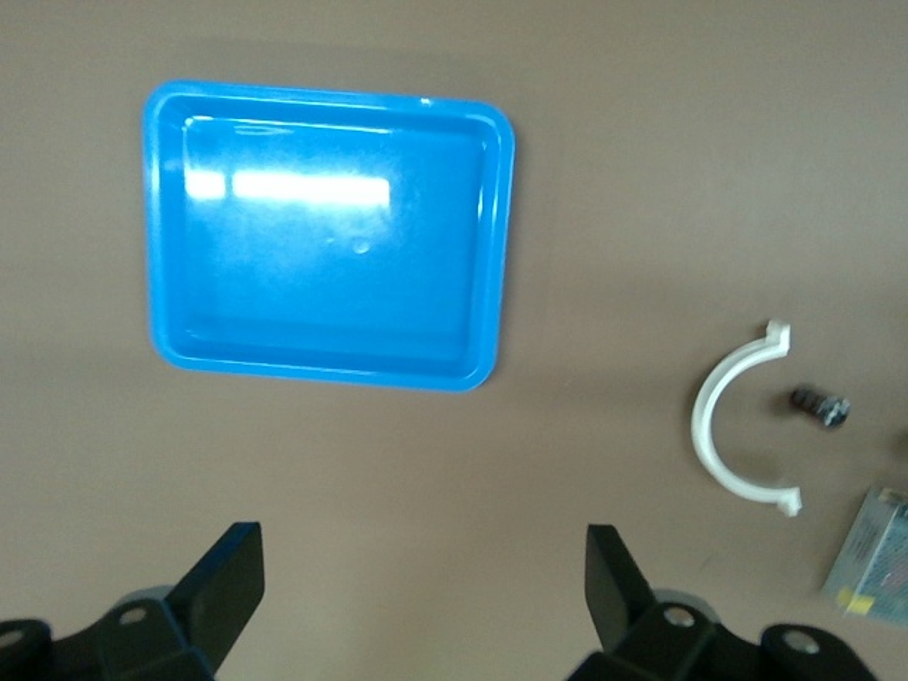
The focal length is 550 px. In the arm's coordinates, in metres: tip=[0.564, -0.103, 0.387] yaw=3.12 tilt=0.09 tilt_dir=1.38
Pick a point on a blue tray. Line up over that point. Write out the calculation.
Blue tray: pixel (329, 226)
Going straight down, the gripper lands at: (453, 341)
Error right in the picture ≈ -0.117 m
Error up in the picture ≈ 0.116 m
Picture right, in the arm's axes = (cos(yaw), sin(yaw)) = (cos(3.12), sin(3.12)) = (-1.000, 0.022)
Picture up, in the arm's axes = (-sin(yaw), cos(yaw)) = (-0.022, -1.000)
Move = error right × picture right + error up × picture up = -0.117 × (-1.000, 0.022) + 0.116 × (-0.022, -1.000) = (0.114, -0.119) m
Target = tip + move = (0.564, -0.103) + (0.114, -0.119) = (0.678, -0.222) m
Length of the move = √(0.114² + (-0.119)²) = 0.165 m
Lined up to begin with (within 0.02 m)? 0.165 ≥ 0.02, so no
